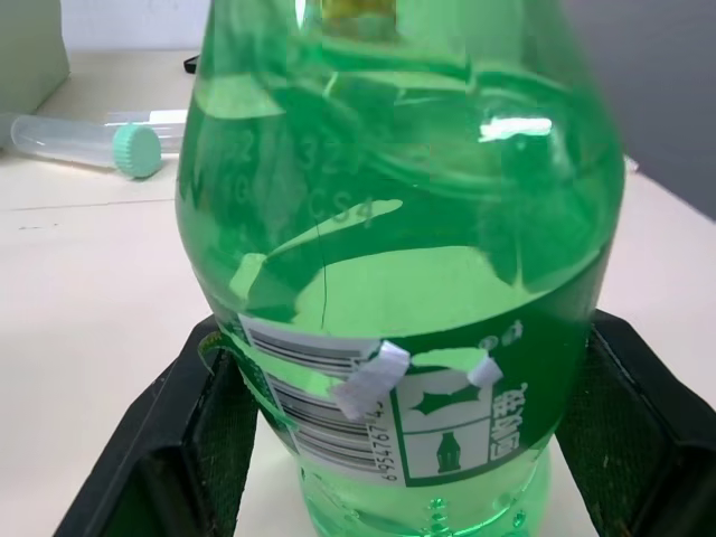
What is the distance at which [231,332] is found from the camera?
6.2cm

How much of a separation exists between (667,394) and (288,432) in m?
0.055

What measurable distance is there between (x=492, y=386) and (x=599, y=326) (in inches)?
1.10

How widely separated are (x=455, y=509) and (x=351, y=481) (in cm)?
1.9

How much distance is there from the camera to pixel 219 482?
0.067 metres

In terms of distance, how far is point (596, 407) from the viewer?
7.0cm

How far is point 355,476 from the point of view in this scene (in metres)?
0.068

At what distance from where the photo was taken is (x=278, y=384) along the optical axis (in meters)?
0.061

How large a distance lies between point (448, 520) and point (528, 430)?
26mm

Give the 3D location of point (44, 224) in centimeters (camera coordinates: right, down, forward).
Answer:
(-17.7, -2.5, 25.1)

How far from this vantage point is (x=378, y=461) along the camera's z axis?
6.4cm

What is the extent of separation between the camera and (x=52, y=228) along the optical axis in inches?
9.77

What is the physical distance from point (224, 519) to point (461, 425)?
0.040 metres

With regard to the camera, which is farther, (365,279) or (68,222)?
(68,222)

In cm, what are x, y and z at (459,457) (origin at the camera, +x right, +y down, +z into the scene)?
(1.5, 2.7, 6.2)

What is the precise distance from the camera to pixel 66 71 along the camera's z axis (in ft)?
1.521

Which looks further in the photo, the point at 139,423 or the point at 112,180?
the point at 112,180

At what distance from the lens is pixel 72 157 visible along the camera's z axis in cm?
29.2

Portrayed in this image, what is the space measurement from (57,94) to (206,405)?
19.70 inches

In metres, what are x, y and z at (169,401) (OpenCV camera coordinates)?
(-0.026, 0.019, 0.063)

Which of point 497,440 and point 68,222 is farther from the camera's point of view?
point 68,222
